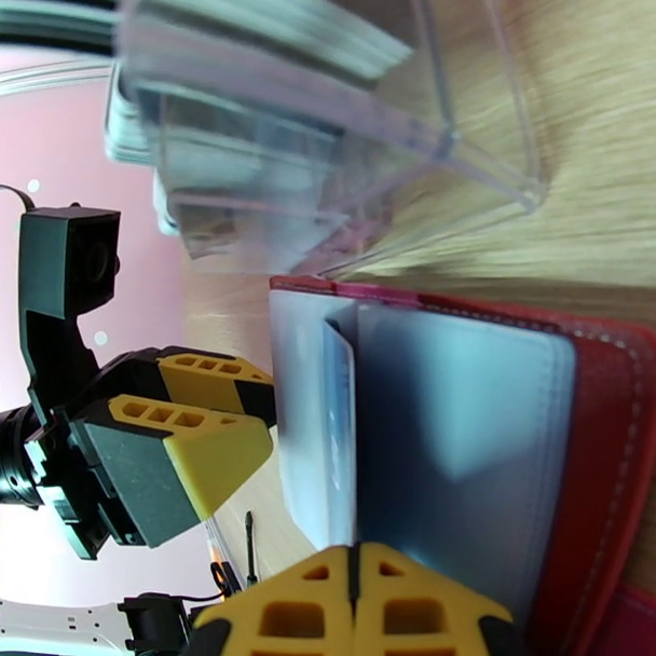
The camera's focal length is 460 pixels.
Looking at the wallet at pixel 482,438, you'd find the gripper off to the left in this shot.
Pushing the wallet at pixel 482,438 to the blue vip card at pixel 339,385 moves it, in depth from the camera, farther
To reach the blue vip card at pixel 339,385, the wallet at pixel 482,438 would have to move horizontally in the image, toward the left.
